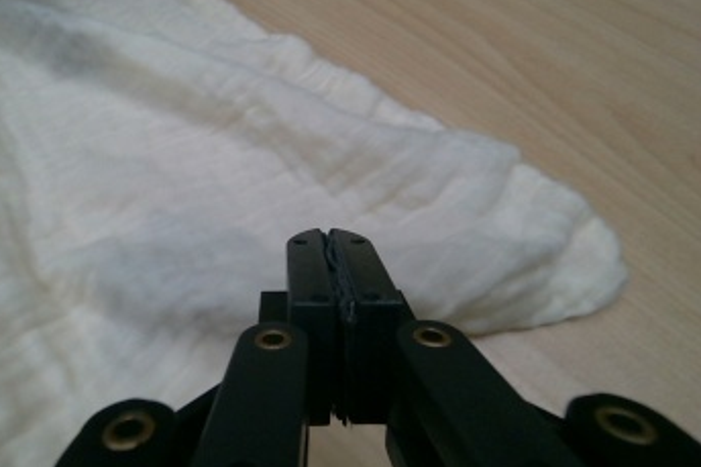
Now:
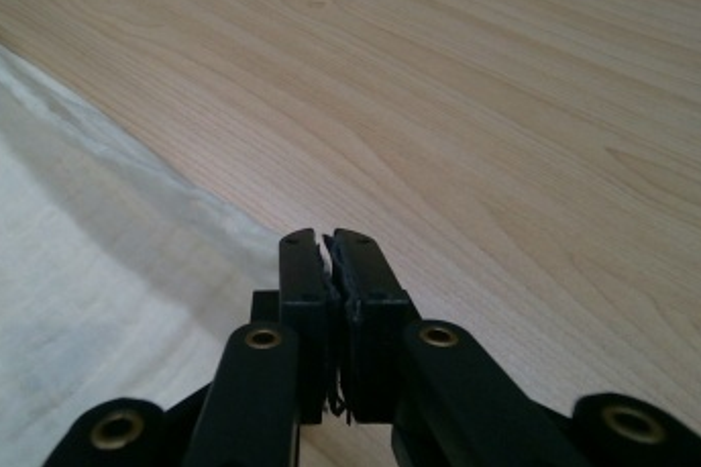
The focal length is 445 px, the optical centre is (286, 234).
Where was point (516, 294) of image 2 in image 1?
[638, 183]
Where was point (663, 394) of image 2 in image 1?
out of view
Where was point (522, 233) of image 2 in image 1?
[645, 134]
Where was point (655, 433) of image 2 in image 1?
on the gripper
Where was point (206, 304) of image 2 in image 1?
[352, 165]
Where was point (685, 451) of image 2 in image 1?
on the gripper
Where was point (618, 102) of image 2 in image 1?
out of view
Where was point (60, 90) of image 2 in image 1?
out of view
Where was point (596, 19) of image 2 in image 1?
out of view
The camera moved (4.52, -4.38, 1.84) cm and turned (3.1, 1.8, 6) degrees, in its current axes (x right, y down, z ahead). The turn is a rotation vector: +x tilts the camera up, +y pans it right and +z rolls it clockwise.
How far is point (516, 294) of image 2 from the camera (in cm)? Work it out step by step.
In image 1: (638, 183)
Lens distortion: small
Without the rotation = (638, 183) rotated by (-3.1, -1.8, -6) degrees = (608, 174)
Shift in y = 174 - 294 = -120 px
Pixels from centre = 174 - 234 = -60 px
Depth = (focal length × move down - pixels from centre × move ahead) / shift = (445 × (-4.38) - (-60) × 1.84) / (-120) = (-1949.1 - (-110.4)) / (-120) = -1838.7 / (-120) = 15.3 cm
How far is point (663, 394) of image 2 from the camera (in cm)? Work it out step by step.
In image 1: out of view, so can't triangulate
Estimated depth ≈ 13.2 cm
